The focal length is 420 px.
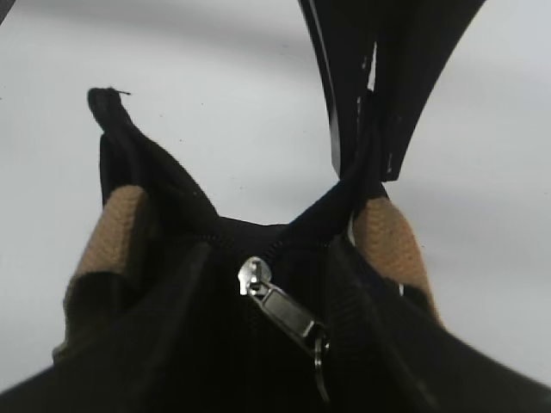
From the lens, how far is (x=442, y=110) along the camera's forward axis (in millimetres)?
399

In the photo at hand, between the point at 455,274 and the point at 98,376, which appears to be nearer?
the point at 98,376

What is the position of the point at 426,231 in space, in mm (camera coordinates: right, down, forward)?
(120, 32, 340)

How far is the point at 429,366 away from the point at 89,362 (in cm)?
5.2

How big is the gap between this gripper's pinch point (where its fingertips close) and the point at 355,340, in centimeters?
3.5

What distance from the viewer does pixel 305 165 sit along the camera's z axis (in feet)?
1.207

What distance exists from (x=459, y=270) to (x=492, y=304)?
0.032 metres

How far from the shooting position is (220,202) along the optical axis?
1.145ft

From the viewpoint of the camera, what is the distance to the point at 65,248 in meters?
0.317

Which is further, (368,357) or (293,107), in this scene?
(293,107)

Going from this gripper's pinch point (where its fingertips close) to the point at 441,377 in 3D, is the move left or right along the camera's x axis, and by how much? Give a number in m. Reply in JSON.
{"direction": "right", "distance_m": 0.025}

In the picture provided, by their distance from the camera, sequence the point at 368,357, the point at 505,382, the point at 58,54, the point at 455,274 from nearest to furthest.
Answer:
the point at 505,382 < the point at 368,357 < the point at 455,274 < the point at 58,54

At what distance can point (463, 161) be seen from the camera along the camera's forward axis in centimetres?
37.3

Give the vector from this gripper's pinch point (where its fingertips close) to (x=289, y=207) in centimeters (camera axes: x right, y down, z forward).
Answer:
(1.1, -1.1, 22.7)

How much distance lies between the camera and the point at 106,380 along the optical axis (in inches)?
2.39

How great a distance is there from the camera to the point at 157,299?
87 mm

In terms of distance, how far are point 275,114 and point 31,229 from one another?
221 millimetres

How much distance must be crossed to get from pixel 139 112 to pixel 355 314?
1.123ft

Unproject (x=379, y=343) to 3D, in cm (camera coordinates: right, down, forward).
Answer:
(1.8, 2.7, 7.4)

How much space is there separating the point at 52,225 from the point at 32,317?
0.225 ft

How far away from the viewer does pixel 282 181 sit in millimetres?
359

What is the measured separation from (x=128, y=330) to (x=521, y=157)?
390mm

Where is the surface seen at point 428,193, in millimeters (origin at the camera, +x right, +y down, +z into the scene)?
(127, 2, 356)

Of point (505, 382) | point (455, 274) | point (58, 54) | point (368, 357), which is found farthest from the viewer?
point (58, 54)

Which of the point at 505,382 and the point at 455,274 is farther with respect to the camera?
the point at 455,274

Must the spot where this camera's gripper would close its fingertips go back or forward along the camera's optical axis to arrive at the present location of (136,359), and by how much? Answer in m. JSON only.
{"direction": "back", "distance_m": 0.054}

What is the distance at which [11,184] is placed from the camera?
0.342 m
